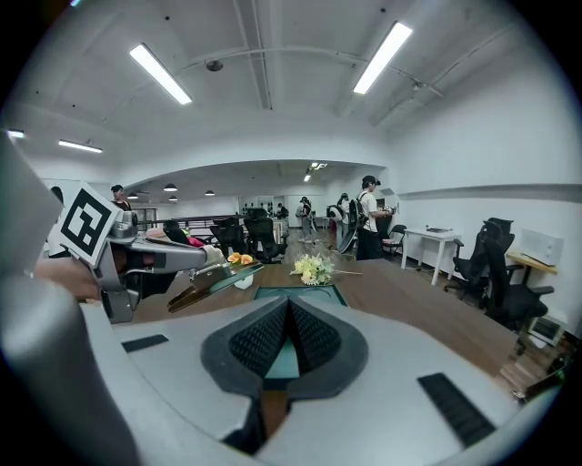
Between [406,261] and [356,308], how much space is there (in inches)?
118.32

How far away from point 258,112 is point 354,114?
81.48 inches

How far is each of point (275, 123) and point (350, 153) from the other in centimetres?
168.5

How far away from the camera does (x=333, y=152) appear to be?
8.265 feet

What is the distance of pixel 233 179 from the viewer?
160.51 inches

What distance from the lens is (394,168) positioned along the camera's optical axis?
2.46 meters

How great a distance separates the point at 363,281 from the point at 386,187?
299.5 centimetres

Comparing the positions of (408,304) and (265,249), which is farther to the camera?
(265,249)

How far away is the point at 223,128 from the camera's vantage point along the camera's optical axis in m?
2.36

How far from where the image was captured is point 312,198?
4890 millimetres

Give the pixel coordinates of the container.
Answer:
(298, 294)

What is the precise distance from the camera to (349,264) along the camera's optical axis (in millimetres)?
738

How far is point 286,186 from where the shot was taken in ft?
15.51

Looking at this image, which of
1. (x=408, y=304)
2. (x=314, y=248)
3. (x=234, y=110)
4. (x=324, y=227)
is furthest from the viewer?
(x=324, y=227)

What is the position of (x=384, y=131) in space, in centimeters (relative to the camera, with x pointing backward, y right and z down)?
(-242.0, 212.7, -228.9)

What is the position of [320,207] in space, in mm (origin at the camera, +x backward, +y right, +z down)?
(-4936, 1031, -848)

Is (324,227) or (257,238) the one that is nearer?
(257,238)

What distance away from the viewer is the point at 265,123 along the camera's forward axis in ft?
7.86
